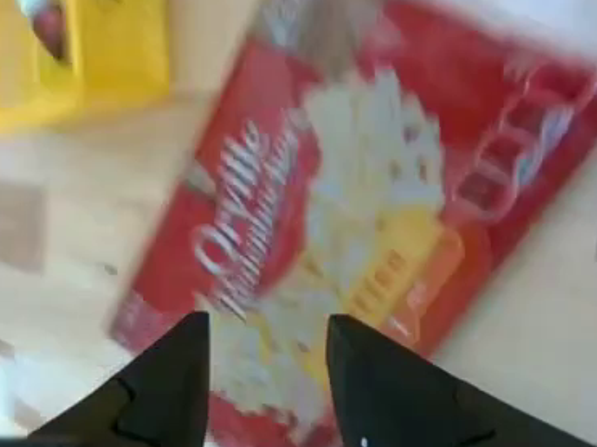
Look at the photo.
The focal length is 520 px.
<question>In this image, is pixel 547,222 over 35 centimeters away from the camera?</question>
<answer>No</answer>
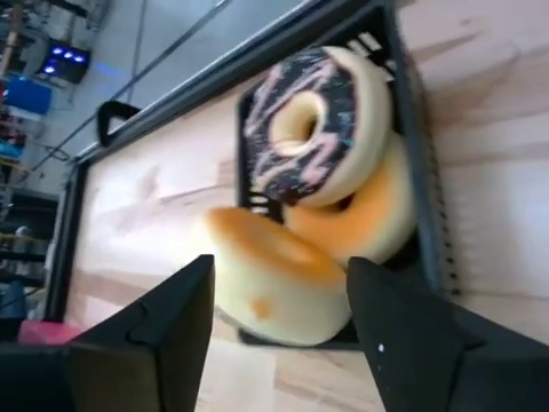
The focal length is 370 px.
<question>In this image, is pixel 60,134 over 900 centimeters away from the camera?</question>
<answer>No</answer>
